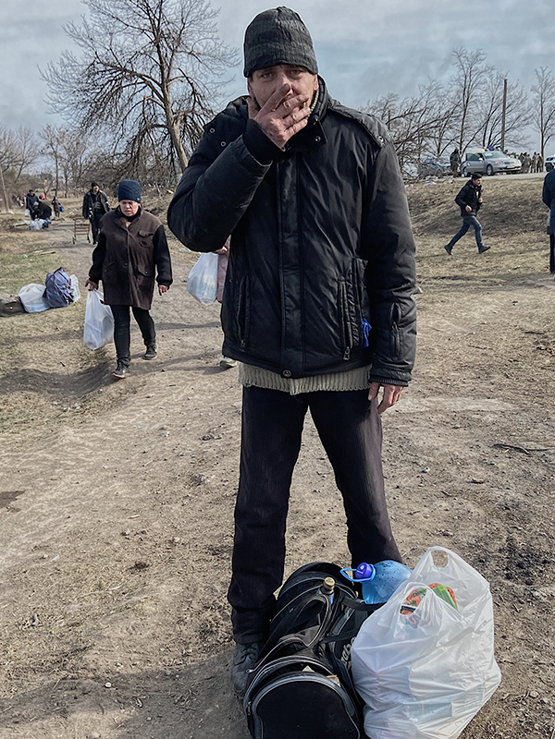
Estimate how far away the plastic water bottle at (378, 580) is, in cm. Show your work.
Endpoints: (346, 578), (411, 570)
Physical size ≈ 21.6 cm
Size in pixels = sqrt((411 - 346)^2 + (578 - 570)^2) = 65 px
Focal length ≈ 690 px
Depth = focal length * physical size / size in pixels = 690 * 21.6 / 65 = 229.3 cm
